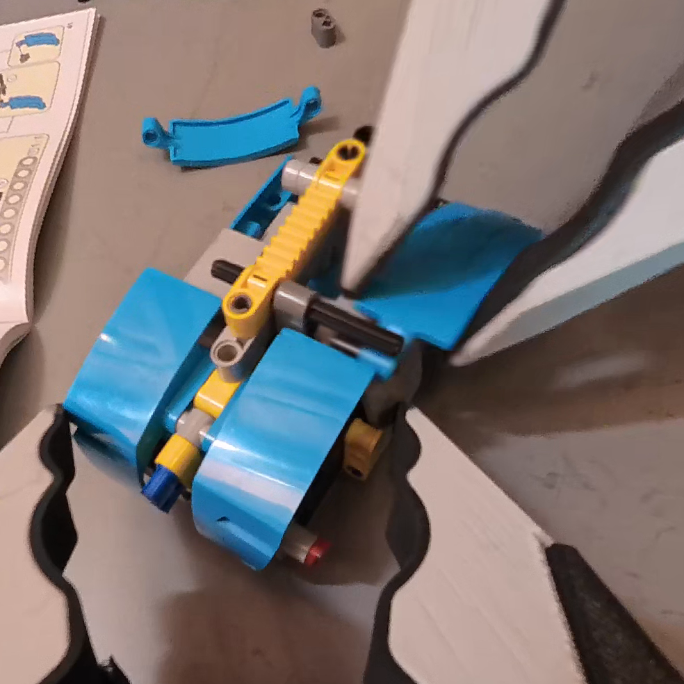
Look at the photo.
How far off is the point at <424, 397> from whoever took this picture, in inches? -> Around 7.3 inches.
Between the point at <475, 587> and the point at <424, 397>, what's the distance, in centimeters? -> Around 10.5 centimeters.
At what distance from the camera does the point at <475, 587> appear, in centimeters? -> I'd estimate 8.1 centimeters.
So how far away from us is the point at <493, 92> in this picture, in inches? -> Around 4.3 inches.
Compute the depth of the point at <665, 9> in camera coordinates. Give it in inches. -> Somewhere near 11.3 inches.
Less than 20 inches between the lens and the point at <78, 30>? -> yep
